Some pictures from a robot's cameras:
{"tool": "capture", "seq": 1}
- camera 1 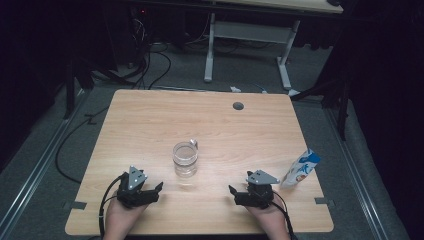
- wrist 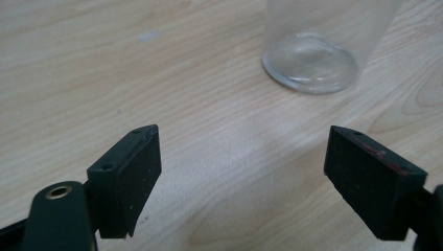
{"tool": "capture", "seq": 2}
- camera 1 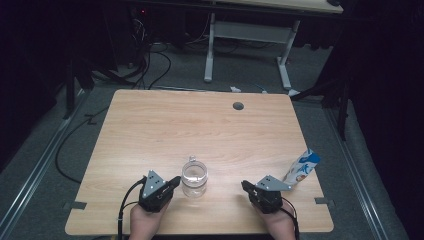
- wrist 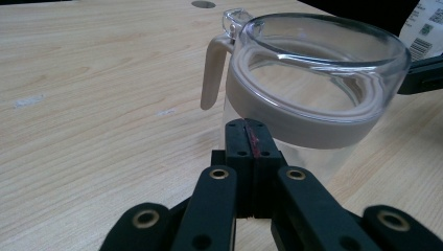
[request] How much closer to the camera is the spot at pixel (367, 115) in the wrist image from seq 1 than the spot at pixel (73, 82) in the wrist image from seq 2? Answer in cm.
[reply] 8.4 centimetres.
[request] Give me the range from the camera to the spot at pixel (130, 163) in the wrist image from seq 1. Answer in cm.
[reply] 7.1 centimetres.
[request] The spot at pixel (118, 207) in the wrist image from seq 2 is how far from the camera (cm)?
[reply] 14.9 centimetres.
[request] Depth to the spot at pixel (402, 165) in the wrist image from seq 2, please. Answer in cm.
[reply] 20.2 centimetres.
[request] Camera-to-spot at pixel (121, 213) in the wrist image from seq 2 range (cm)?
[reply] 14.7 centimetres.
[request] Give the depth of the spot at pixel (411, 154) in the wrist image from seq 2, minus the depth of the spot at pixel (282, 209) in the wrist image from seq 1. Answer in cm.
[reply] 9.1 centimetres.
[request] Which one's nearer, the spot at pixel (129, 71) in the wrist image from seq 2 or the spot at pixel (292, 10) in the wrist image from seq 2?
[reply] The spot at pixel (129, 71) in the wrist image from seq 2.
